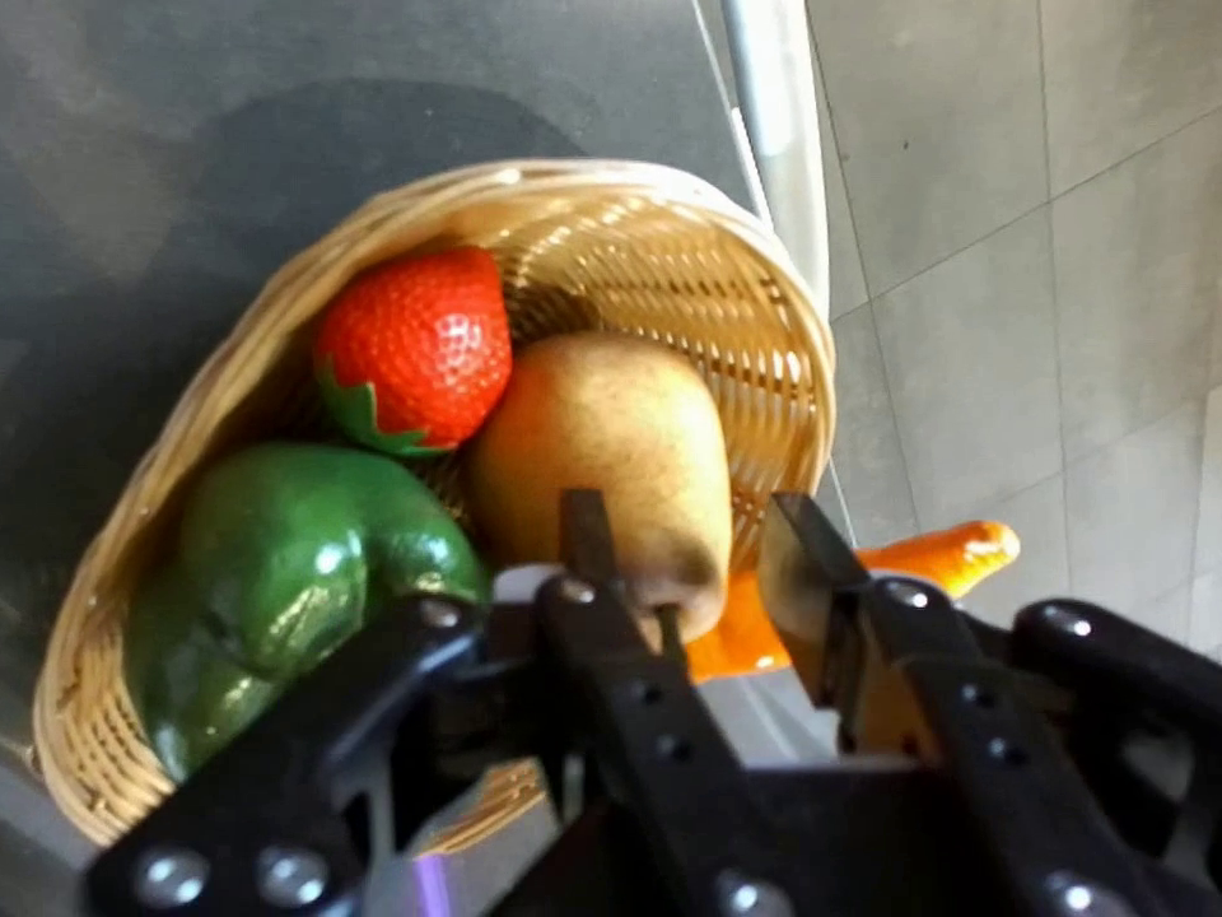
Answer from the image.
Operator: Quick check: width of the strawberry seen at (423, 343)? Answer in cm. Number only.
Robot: 4.2
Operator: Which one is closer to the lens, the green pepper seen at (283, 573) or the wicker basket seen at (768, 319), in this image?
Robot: green pepper
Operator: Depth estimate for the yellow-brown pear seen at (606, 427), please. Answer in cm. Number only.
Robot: 19.6
